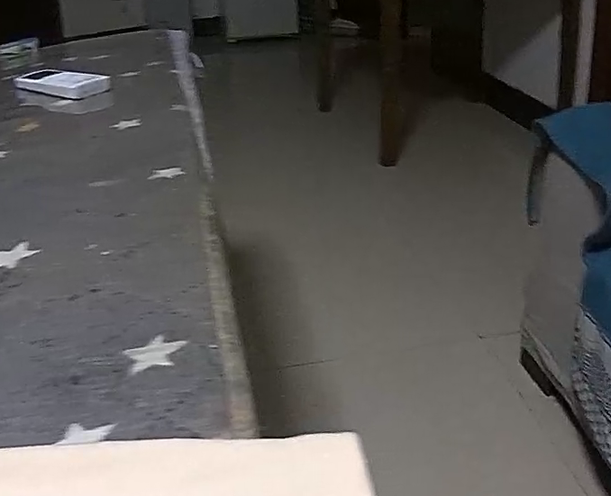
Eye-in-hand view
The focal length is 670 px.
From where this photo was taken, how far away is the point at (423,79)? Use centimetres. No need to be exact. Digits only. 344
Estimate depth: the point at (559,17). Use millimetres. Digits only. 2331
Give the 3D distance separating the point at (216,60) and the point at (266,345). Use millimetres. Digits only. 2988
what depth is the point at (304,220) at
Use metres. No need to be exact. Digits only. 1.95
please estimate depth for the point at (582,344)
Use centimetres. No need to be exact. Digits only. 98
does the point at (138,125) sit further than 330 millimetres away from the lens Yes.
